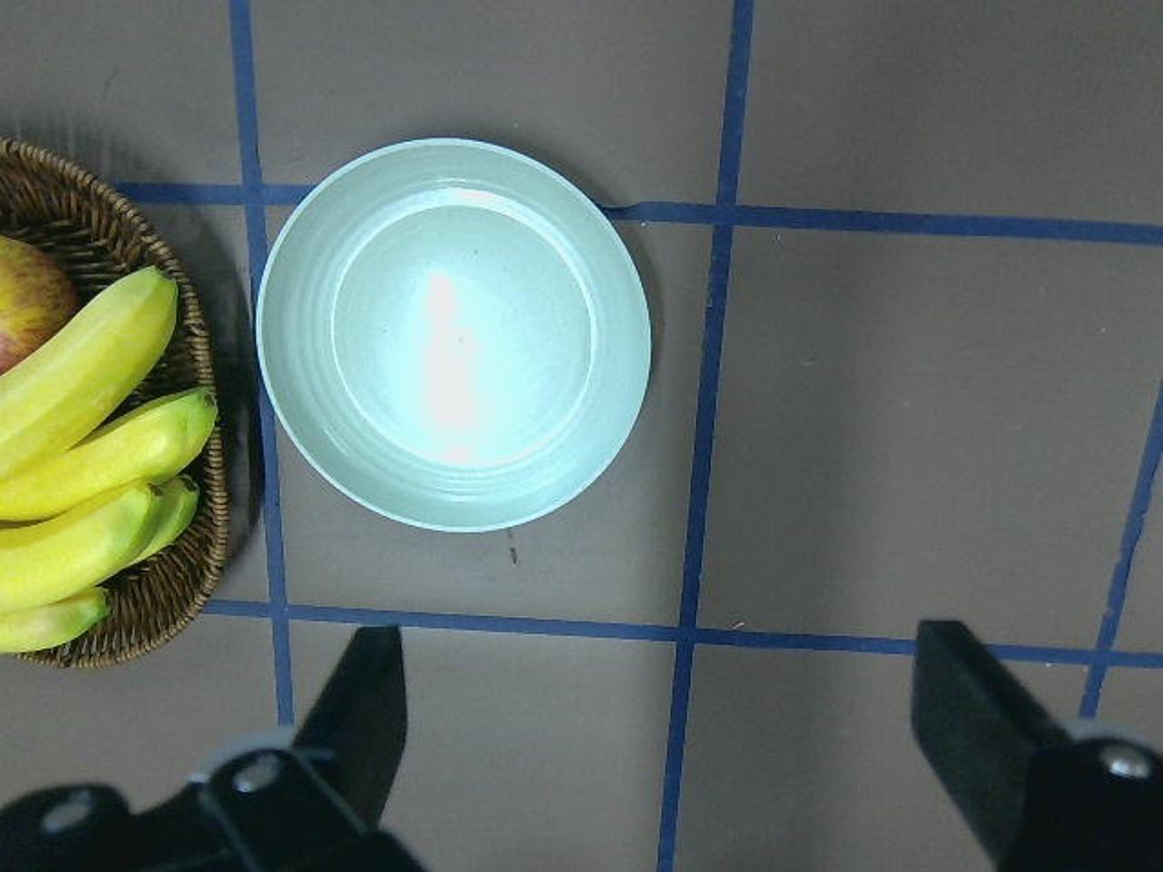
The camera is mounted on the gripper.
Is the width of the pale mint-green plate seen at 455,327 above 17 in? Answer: No
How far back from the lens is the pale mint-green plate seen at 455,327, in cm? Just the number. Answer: 43.8
